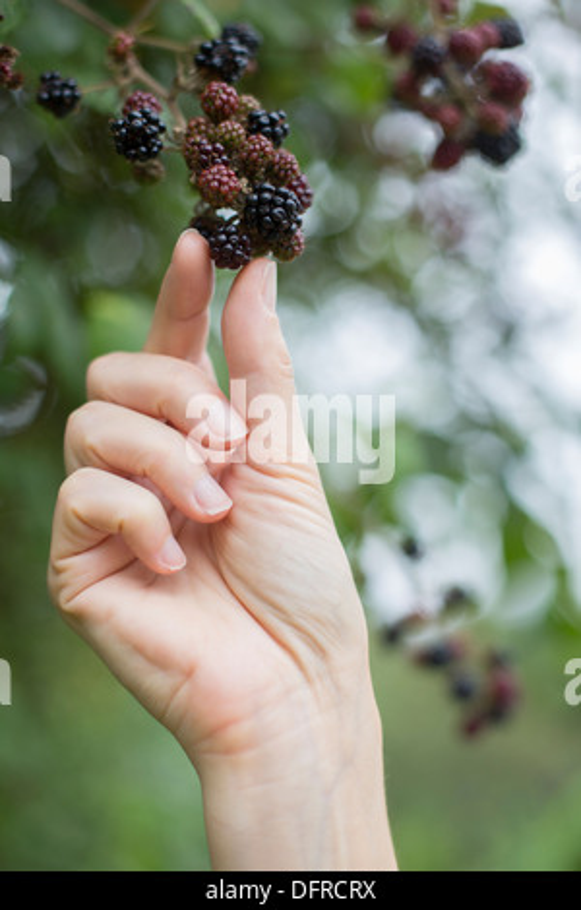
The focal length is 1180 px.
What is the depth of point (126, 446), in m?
0.412
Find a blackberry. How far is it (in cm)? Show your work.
Position in the image: (272, 212)
Edges: (248, 196), (297, 229)
Size in pixels = √((297 - 248)² + (229 - 196)²) = 59 px
True size ≈ 1.9 cm
Depth = focal length · true size / size in pixels = 1180 · 1.9 / 59 = 38.0 cm
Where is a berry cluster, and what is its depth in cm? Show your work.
Position in the image: (206, 144)
Edges: (0, 47), (303, 237)
Size in pixels = √((303 - 0)² + (237 - 47)²) = 358 px
True size ≈ 11.8 cm
Depth = focal length · true size / size in pixels = 1180 · 11.8 / 358 = 38.9 cm
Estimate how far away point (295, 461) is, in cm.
43.3
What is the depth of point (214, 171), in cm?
37.8
